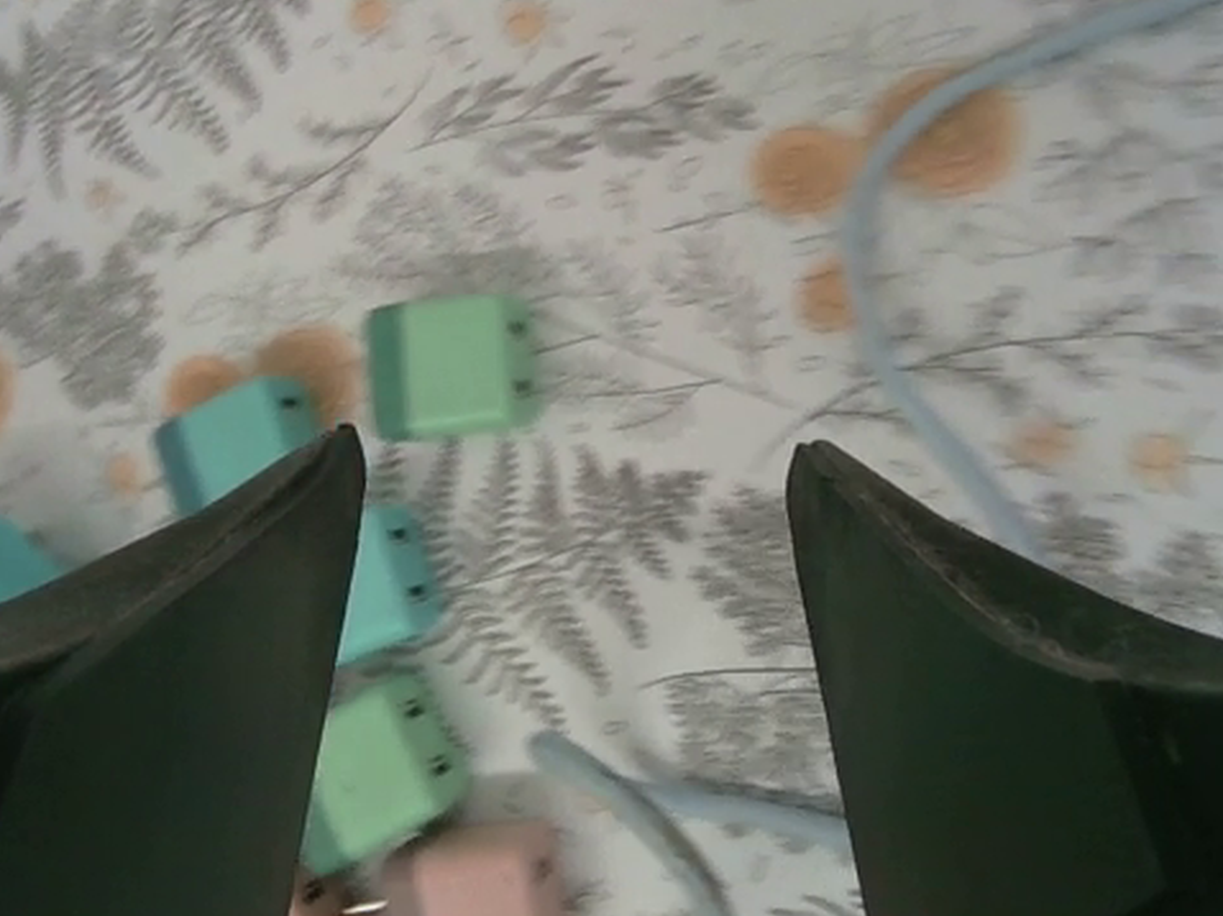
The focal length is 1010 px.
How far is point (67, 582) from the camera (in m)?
0.090
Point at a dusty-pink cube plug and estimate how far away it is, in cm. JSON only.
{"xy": [474, 886], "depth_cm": 27.3}
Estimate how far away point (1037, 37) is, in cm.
28.3
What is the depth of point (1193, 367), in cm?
26.2
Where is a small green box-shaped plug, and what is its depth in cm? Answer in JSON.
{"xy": [454, 359], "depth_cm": 29.5}
